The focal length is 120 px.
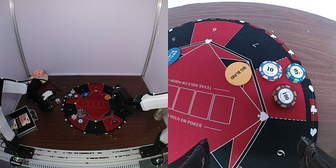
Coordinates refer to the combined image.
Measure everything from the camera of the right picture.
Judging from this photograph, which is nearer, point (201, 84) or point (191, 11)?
point (201, 84)

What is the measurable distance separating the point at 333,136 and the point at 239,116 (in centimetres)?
18.0

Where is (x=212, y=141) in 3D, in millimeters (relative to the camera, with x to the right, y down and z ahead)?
(-62, 90, 163)

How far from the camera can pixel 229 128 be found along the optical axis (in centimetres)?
17.5

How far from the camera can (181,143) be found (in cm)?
15.6

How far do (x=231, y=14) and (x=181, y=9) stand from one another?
0.221m

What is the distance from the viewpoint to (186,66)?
220 mm

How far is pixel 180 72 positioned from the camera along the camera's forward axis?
0.212 m

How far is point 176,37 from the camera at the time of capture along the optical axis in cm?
25.8

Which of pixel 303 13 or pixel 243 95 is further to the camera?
pixel 303 13

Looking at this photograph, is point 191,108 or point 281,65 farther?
point 281,65

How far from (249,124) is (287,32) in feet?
0.801

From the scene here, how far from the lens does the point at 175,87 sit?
0.649 ft

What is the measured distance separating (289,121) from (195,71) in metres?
0.196

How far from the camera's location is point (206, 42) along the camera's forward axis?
24.9cm

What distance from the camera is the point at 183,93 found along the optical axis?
19.4 centimetres

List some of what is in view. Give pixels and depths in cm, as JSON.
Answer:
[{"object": "orange big blind button", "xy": [239, 73], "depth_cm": 21.2}, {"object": "round poker mat", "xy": [195, 101], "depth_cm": 18.9}, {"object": "blue small blind button", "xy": [171, 55], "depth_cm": 22.6}]

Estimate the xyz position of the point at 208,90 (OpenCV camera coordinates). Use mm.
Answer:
(-77, 11, 200)
